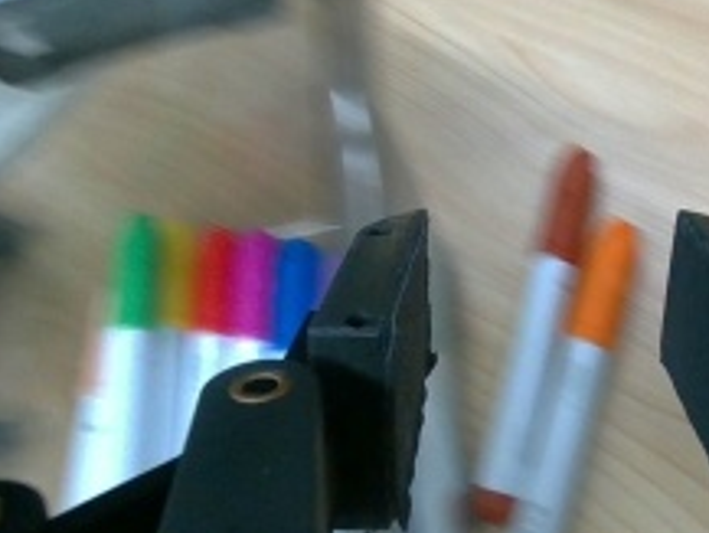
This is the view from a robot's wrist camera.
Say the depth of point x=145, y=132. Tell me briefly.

Its depth is about 37.1 centimetres.

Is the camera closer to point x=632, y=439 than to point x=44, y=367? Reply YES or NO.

YES

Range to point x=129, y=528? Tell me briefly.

About 7.1 centimetres from the camera.

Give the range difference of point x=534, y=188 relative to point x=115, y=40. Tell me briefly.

By about 4.5 centimetres.

